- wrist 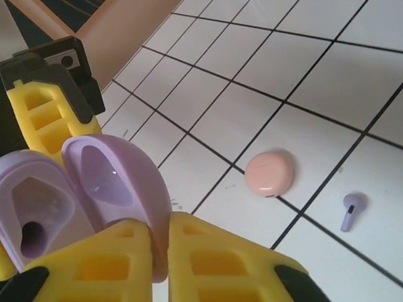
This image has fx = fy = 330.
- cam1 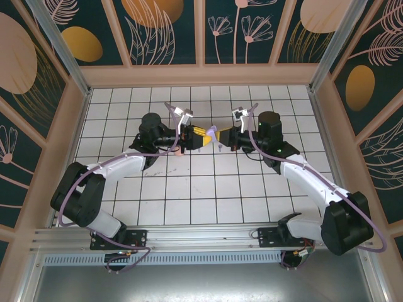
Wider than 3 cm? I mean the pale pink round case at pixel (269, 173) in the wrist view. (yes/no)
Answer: Yes
